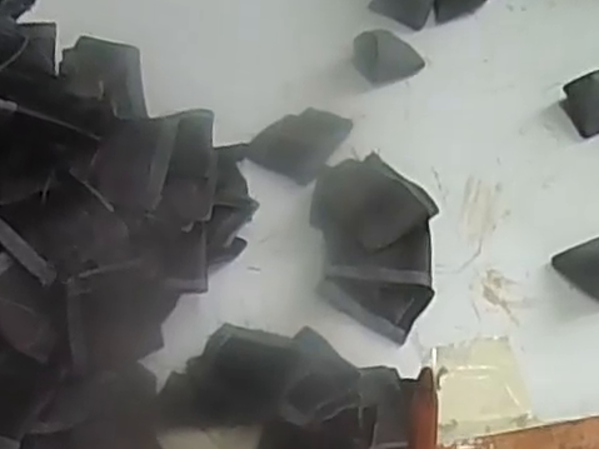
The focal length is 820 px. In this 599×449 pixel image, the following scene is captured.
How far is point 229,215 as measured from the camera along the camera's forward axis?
0.44 metres

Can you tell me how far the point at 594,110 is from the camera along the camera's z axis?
49.0 cm

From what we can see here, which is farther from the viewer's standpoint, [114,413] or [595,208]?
[595,208]

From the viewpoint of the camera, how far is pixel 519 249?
0.45m

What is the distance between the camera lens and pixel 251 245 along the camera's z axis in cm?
46.6

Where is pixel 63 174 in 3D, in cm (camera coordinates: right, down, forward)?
(-11.3, -2.4, 39.2)

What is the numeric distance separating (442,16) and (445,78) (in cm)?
6.3

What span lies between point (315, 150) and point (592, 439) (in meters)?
0.23

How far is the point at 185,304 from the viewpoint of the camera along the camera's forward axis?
1.443ft

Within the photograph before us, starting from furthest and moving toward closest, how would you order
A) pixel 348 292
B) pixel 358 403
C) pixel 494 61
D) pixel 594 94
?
pixel 494 61 → pixel 594 94 → pixel 348 292 → pixel 358 403

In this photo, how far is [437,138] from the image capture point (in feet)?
1.65

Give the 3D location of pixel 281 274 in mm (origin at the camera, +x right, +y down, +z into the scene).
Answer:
(-10, 27, 450)

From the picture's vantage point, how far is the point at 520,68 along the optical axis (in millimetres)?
537

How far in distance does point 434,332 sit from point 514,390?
0.05 metres

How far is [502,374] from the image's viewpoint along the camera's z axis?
0.40 metres

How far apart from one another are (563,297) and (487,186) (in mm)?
82

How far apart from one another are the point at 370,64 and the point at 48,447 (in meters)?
0.31

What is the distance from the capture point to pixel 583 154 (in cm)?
48.6

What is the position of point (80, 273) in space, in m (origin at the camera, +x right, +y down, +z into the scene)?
(-0.100, 0.022, 0.375)

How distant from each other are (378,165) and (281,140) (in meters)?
0.07

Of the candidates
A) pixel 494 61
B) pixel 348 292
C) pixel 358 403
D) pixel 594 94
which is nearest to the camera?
pixel 358 403

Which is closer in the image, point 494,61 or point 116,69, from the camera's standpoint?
point 116,69
